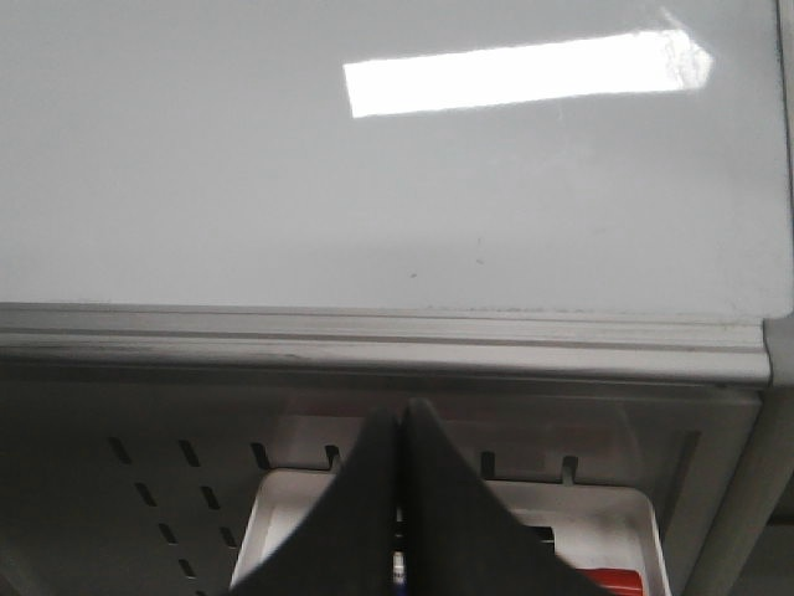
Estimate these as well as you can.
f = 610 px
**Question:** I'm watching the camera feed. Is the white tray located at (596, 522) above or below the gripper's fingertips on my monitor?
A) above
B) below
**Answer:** B)

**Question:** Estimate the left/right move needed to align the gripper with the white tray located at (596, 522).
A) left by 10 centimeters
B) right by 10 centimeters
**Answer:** B)

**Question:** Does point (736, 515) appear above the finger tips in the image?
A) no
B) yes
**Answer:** A)

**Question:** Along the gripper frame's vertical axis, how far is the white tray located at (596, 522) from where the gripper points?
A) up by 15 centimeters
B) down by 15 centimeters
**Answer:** B)

